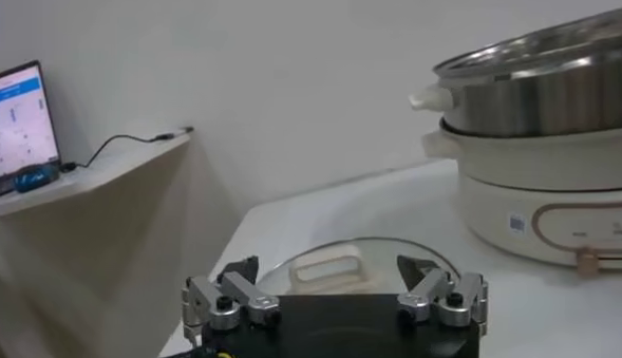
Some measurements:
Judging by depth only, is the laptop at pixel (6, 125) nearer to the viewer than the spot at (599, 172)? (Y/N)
N.
